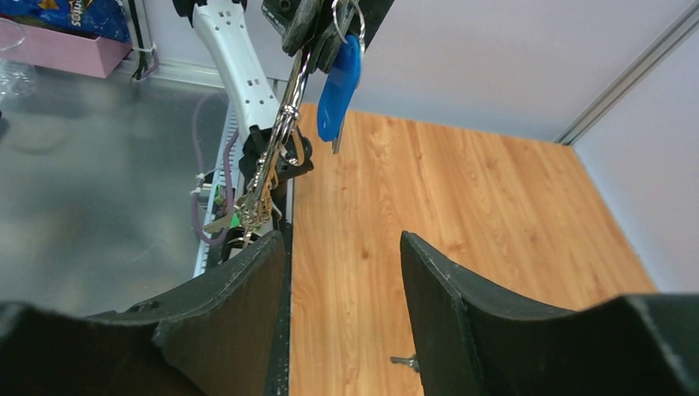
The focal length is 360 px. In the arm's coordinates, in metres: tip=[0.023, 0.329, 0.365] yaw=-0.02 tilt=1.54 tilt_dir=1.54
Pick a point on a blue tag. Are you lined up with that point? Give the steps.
Blue tag: at (338, 78)
Where the gripper would land, going straight down: (270, 387)
Error right in the image ≈ -0.009 m, after correcting for the viewing angle (in raw pixels, the point is right of the landing spot)
Error up in the image ≈ 0.041 m
Image right, in the arm's axes = (cos(yaw), sin(yaw)) = (cos(-0.02), sin(-0.02)) = (1.000, -0.020)
Image up, in the arm's axes = (-sin(yaw), cos(yaw)) = (0.020, 1.000)
Move = error right × image right + error up × image up = -0.009 × (1.000, -0.020) + 0.041 × (0.020, 1.000) = (-0.008, 0.041) m
Target = tip + move = (0.023, 0.329) + (-0.008, 0.041) = (0.015, 0.370) m
Length of the move = √((-0.008)² + 0.041²) = 0.042 m
Lined up (within 0.02 m)? 0.042 ≥ 0.02, so no
